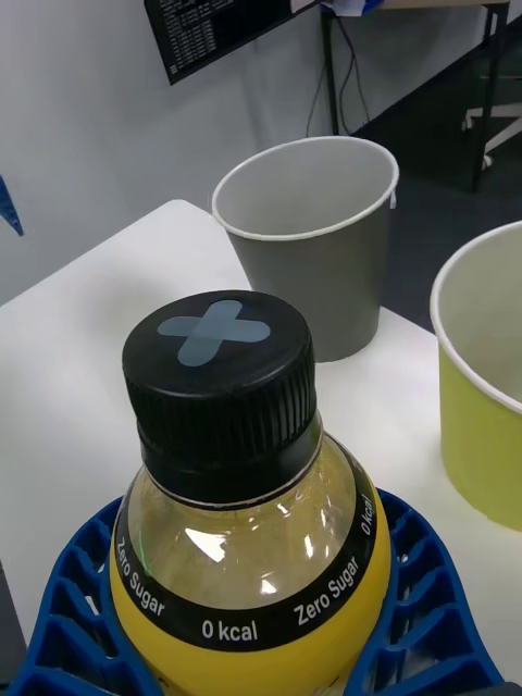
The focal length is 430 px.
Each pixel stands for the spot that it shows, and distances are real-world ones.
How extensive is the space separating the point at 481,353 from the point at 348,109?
247.6 centimetres

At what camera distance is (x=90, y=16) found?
1448 millimetres

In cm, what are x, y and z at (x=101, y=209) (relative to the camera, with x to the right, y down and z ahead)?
(-66.1, -61.0, 181.8)

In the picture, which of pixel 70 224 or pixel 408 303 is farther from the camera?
pixel 70 224

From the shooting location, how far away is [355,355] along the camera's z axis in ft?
1.958

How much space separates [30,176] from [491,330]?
1699mm

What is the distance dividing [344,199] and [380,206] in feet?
0.553

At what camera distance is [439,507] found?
44.2 centimetres

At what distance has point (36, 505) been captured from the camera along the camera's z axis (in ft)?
1.802

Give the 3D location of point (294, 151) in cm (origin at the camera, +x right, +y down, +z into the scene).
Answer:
(4.8, -25.8, 54.7)

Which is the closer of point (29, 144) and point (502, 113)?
point (29, 144)

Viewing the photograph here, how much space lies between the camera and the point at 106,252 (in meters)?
0.933

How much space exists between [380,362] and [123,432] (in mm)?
369

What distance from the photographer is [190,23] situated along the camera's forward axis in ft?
4.428

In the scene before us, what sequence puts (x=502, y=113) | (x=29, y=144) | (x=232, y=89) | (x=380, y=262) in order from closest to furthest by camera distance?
(x=380, y=262) < (x=29, y=144) < (x=232, y=89) < (x=502, y=113)

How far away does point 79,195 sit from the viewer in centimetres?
172.8

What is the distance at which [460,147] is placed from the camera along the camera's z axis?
2251 millimetres

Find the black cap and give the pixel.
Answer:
(223,388)
